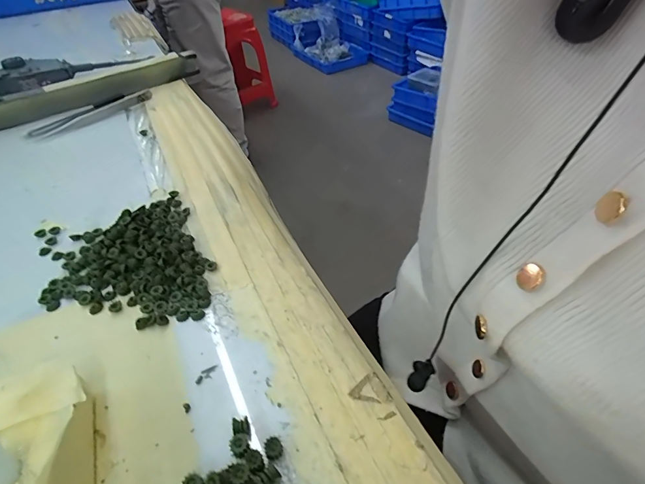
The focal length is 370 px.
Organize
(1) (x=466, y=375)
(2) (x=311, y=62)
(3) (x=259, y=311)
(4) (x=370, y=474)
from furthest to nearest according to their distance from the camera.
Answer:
(2) (x=311, y=62) > (1) (x=466, y=375) > (3) (x=259, y=311) > (4) (x=370, y=474)

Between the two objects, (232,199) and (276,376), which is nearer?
(276,376)

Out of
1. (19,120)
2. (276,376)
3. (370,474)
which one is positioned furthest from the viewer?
(19,120)

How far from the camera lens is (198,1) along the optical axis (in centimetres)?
129.4

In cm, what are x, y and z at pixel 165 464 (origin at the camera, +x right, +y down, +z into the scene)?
(-6.4, 9.0, 15.0)

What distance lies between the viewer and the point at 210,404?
0.168 meters

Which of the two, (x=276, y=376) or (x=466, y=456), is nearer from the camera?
(x=276, y=376)

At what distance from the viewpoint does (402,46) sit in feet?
7.589

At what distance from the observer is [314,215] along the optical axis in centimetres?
197.5

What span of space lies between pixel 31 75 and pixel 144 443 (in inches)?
18.10

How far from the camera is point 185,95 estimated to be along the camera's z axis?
425mm

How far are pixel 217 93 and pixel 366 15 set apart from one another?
1564mm

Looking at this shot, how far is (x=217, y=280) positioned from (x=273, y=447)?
103 millimetres

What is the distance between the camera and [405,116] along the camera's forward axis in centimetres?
190.3

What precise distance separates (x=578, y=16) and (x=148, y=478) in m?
0.240

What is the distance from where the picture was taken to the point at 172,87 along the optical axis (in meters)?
0.443

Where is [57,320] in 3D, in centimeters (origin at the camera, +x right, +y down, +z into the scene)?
(-14.6, 4.4, 20.2)

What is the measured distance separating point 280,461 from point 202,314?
0.086 m

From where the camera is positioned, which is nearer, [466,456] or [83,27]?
[466,456]

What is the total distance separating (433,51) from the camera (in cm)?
208.6

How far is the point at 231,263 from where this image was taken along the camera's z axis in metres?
0.230

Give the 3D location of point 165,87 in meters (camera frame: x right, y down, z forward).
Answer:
(-0.187, -0.182, 0.438)

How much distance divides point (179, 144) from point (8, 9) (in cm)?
81.9
